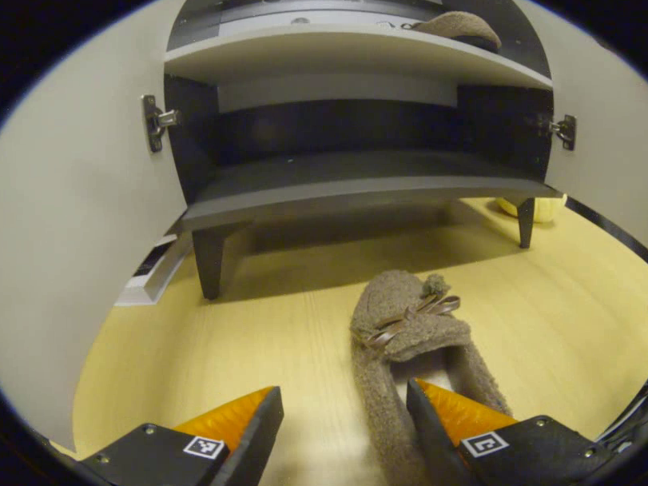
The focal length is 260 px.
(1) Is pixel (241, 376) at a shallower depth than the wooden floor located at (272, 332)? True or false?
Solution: true
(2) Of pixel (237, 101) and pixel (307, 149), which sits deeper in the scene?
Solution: pixel (307, 149)
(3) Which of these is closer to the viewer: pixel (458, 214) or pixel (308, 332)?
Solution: pixel (308, 332)
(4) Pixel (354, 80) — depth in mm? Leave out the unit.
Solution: 327
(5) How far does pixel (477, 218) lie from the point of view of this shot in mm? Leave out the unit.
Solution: 412
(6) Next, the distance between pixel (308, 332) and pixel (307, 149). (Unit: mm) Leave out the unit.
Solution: 312
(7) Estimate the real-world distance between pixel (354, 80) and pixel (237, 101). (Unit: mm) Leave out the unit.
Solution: 182
